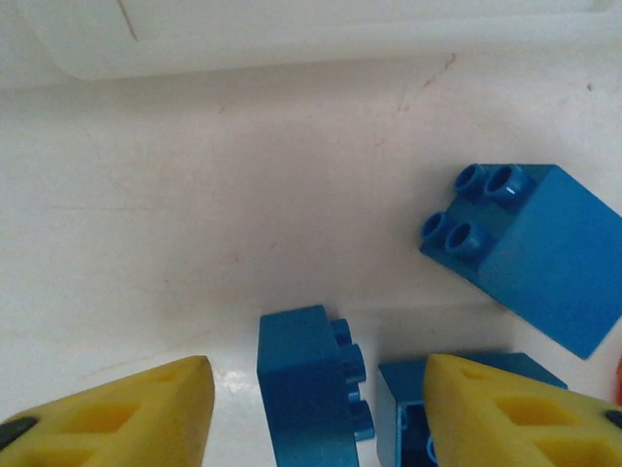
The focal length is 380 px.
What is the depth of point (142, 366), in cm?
11.3
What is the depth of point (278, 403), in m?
0.085
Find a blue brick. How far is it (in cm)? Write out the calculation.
Pixel: (306, 394)
Endpoints: (262, 397), (361, 382)
Size in the image = √((361 - 262)² + (397 - 382)²) = 100 px
True size ≈ 2.3 cm
Depth = focal length · true size / size in the image = 380 · 2.3 / 100 = 8.7 cm
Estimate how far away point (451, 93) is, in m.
0.108
